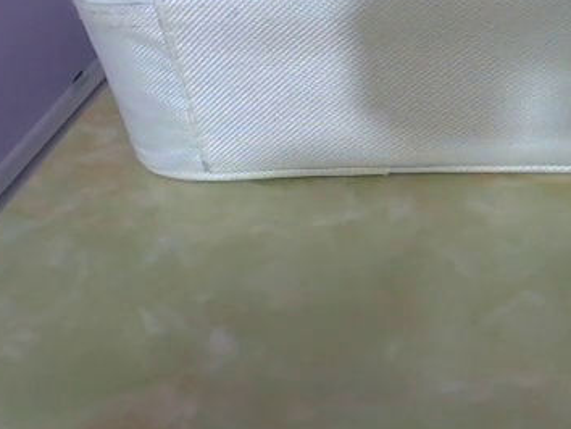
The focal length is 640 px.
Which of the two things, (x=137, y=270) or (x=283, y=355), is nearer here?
(x=283, y=355)

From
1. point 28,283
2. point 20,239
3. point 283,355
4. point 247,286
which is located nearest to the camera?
point 283,355

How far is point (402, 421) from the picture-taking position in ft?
0.585

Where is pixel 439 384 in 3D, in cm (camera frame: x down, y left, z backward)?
(5.0, -4.5, -18.5)

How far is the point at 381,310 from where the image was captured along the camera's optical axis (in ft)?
0.689

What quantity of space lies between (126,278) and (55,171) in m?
0.095

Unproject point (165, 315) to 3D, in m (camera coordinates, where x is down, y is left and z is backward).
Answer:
(0.036, 0.043, -0.225)

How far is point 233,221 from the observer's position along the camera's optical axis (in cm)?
25.7

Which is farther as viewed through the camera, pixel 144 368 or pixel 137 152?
pixel 137 152

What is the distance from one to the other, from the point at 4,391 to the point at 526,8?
0.213 m

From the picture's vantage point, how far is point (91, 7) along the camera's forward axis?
0.243 m

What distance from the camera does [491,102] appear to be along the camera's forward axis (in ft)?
0.747

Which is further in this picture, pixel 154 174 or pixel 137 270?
pixel 154 174

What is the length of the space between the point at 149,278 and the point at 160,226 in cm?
3.0

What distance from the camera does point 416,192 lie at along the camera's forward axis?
0.252 metres

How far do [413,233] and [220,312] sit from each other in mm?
77

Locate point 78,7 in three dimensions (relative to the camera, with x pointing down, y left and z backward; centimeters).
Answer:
(-8.1, 8.1, -24.9)

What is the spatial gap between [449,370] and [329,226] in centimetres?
7.8

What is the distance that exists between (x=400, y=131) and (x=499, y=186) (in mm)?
44

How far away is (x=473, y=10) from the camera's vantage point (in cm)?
20.7

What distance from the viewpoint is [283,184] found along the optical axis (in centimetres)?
27.0

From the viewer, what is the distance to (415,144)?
24.6cm

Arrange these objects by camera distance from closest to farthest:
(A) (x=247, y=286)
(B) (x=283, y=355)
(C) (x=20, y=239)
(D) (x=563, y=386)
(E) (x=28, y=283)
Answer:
1. (D) (x=563, y=386)
2. (B) (x=283, y=355)
3. (A) (x=247, y=286)
4. (E) (x=28, y=283)
5. (C) (x=20, y=239)
